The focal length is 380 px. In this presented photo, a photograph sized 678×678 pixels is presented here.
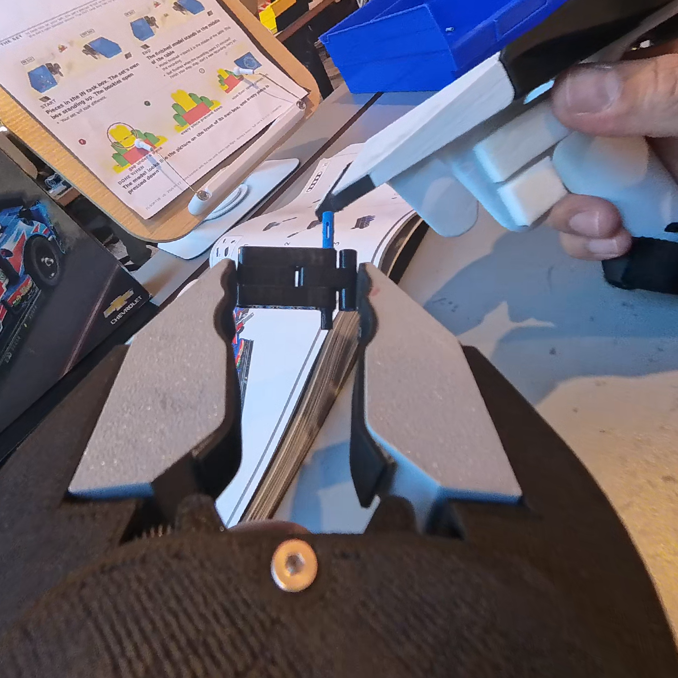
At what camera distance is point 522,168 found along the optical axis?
0.445 feet

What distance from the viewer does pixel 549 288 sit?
22.9cm

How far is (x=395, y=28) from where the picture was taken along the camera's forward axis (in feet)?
1.454

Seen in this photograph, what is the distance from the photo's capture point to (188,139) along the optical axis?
1.294ft

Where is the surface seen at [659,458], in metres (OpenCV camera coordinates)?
(0.119, 0.042, 0.163)

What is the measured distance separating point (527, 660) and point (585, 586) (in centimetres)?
1.6

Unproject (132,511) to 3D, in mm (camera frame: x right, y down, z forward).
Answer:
(-33, 26, 59)

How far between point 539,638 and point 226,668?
0.036 meters

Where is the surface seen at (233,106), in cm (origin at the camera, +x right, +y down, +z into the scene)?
(-13.1, -28.7, 42.5)

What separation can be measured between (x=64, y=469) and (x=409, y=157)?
12.5 centimetres

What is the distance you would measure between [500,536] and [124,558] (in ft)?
0.176

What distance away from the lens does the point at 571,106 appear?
124 mm

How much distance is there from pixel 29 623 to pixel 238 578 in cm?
2.4

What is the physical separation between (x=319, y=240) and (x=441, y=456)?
251 mm

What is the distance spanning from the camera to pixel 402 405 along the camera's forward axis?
8.1 cm

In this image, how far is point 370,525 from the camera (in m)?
0.063

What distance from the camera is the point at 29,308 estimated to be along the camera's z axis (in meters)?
0.371

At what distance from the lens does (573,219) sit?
0.570 ft
